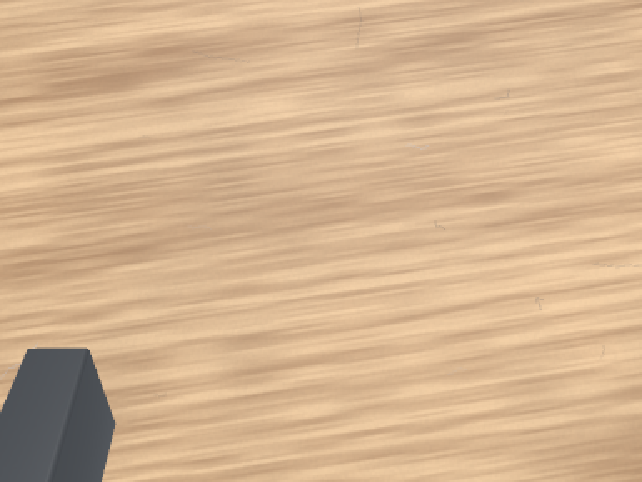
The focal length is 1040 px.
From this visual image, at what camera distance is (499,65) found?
24.3 centimetres

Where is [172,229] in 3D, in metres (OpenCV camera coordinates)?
(-0.033, -0.003, 0.231)

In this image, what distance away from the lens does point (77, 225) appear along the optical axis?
23.2 centimetres

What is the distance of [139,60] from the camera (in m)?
0.244

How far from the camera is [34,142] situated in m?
0.238

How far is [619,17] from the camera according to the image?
247 millimetres

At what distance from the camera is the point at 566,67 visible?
24.2 centimetres

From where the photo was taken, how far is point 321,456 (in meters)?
0.215

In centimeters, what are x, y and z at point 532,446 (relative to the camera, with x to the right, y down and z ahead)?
(4.4, 4.3, 21.5)

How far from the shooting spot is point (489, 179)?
0.234 m

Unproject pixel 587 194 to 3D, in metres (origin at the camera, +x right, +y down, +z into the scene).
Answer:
(0.060, -0.011, 0.232)

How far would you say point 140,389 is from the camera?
220mm
